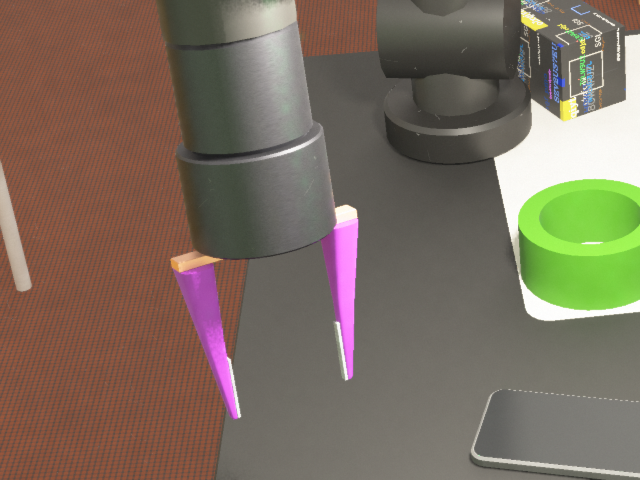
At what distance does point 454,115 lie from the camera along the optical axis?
4.673ft

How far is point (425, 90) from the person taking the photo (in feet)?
4.672

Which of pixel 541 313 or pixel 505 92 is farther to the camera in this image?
pixel 505 92

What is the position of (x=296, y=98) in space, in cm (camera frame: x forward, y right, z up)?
(91.1, -1.3, 7.7)

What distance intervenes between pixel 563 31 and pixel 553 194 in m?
0.230

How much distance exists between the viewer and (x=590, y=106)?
4.822ft

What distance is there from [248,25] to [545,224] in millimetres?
454

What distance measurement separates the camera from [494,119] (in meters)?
1.411

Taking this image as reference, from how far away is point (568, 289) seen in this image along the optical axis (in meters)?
1.220

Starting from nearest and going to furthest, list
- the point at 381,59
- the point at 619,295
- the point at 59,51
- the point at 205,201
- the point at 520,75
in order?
the point at 205,201, the point at 619,295, the point at 381,59, the point at 520,75, the point at 59,51

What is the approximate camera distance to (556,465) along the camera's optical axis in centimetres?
107.4

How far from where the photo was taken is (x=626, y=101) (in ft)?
4.867

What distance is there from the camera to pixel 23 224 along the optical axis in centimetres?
323.9

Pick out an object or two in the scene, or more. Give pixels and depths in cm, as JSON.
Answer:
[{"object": "box", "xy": [571, 57], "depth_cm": 143.6}]

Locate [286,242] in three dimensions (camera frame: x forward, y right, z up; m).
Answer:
(0.918, -0.018, -0.001)

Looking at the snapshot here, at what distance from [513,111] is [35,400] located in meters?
1.523

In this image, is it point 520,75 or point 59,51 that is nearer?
point 520,75

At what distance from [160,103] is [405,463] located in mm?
2571
